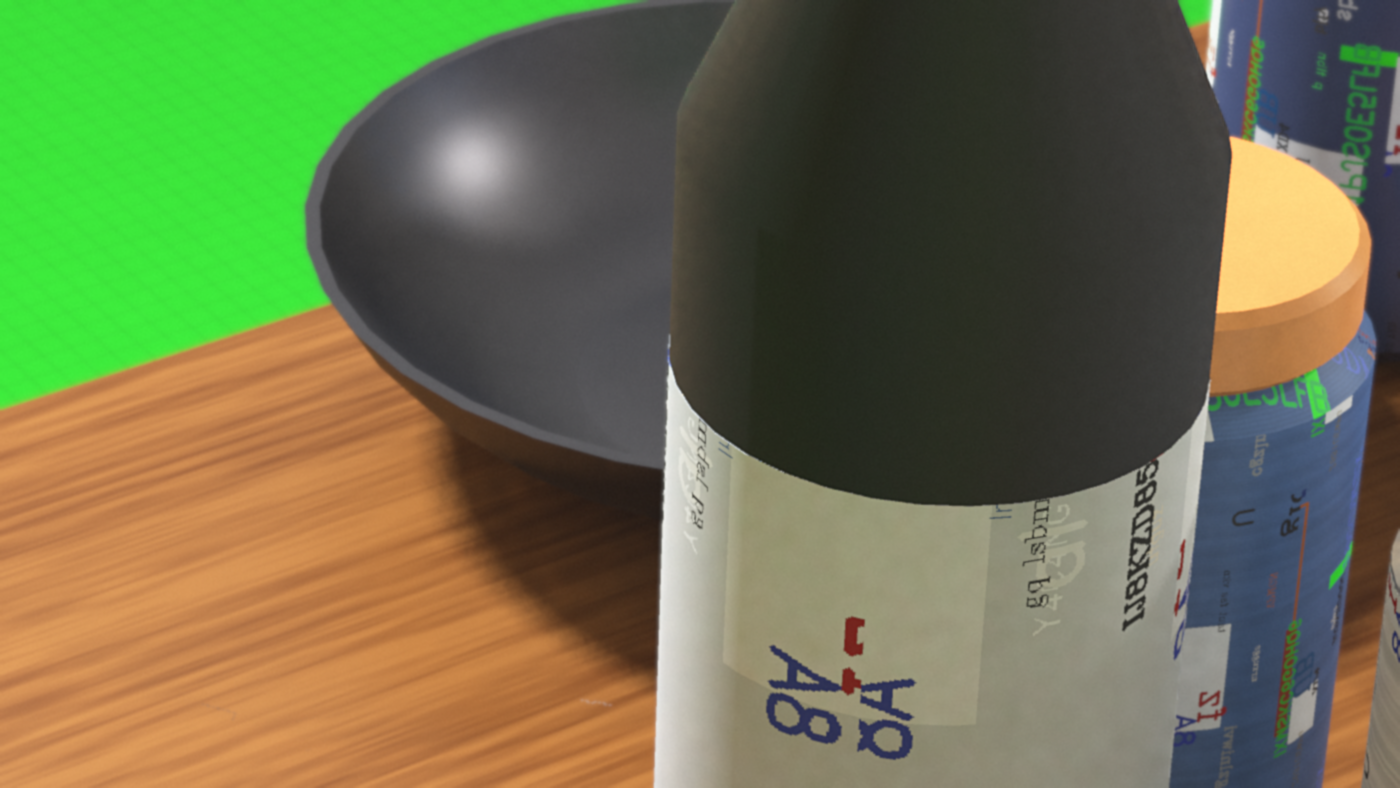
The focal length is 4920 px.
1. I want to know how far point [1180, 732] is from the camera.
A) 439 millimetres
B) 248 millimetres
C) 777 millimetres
C)
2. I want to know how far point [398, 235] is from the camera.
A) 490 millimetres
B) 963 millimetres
B)
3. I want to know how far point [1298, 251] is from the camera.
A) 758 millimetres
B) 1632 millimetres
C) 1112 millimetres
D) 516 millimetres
A)
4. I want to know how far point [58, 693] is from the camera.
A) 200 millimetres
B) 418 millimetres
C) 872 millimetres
C)
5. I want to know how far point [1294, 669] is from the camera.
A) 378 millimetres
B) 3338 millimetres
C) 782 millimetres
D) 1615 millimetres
C)
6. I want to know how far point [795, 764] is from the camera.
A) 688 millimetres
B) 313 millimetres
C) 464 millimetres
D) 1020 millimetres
A)
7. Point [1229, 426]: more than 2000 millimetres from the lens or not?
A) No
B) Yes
A)
